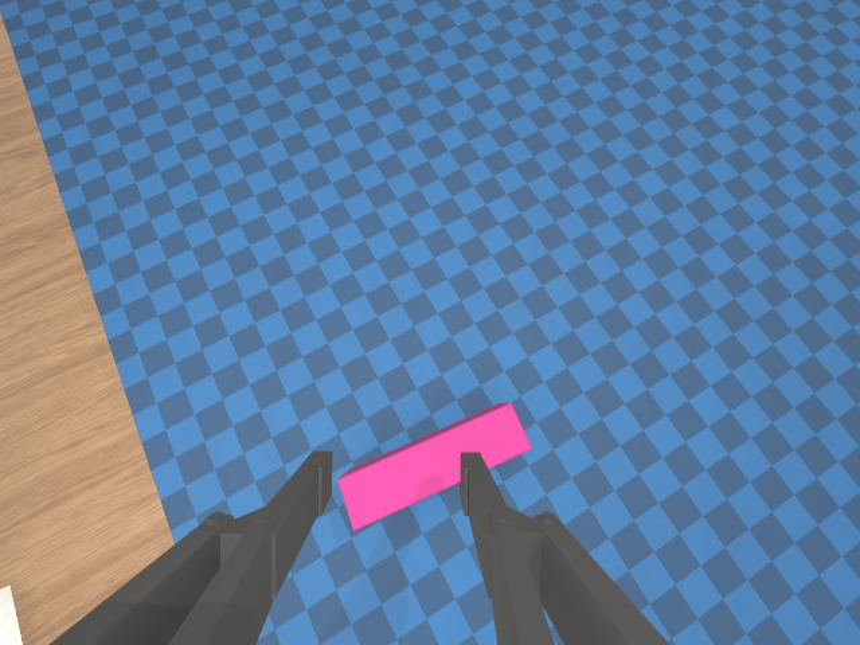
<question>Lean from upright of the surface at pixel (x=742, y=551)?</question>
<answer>~90 degrees</answer>
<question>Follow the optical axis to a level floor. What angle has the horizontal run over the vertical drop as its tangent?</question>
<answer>~14 degrees</answer>
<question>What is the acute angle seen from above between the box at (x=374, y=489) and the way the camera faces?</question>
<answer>~66 degrees</answer>
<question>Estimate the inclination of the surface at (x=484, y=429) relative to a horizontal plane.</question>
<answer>~0 degrees</answer>
